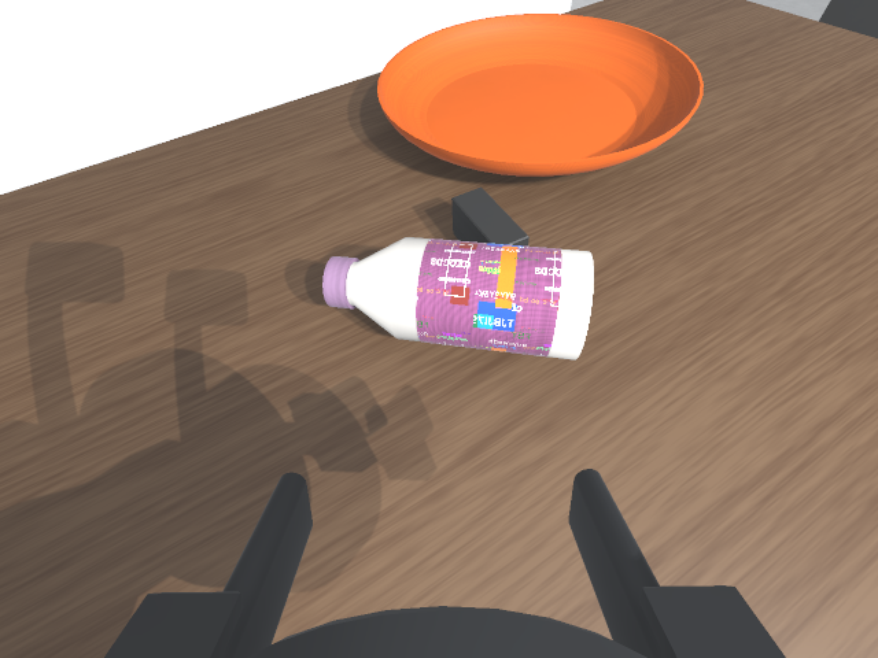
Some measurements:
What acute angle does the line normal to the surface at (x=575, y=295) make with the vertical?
30°
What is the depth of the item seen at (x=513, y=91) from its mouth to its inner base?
1.3 in
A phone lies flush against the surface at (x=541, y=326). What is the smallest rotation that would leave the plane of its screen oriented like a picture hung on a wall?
26°
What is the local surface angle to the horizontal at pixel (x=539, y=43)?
33°
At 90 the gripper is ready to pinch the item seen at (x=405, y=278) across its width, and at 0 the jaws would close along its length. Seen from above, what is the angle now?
11°
